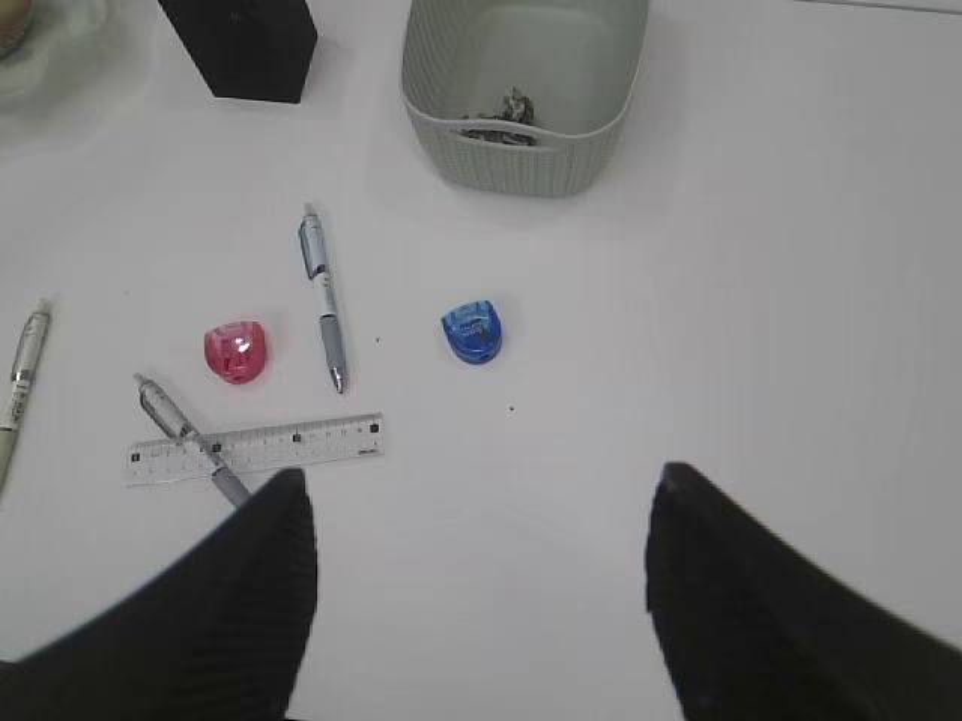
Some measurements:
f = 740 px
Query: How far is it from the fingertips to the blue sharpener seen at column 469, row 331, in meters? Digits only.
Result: 0.365
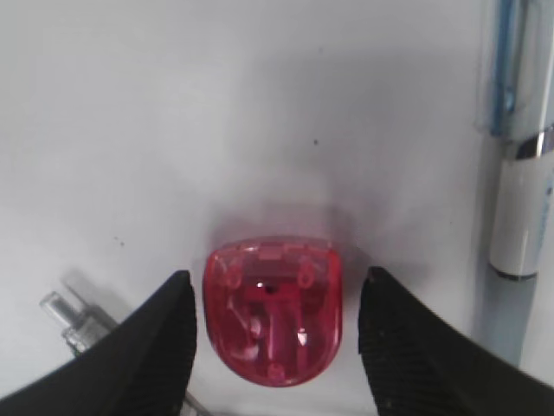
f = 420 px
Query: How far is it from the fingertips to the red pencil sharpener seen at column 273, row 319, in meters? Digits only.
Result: 0.013
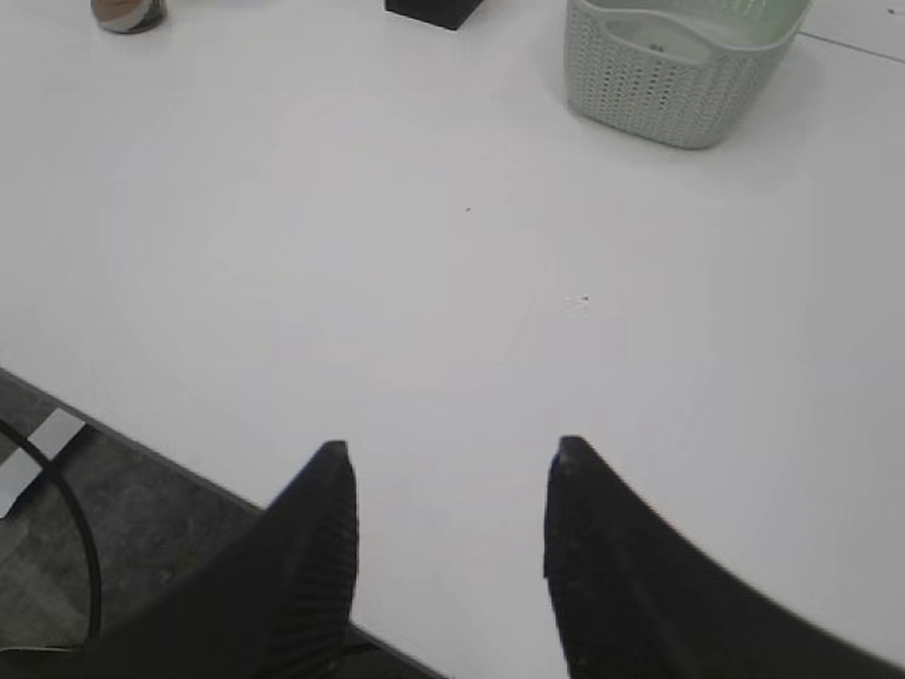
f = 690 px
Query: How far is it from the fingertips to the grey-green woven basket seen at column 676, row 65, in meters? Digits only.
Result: 0.405
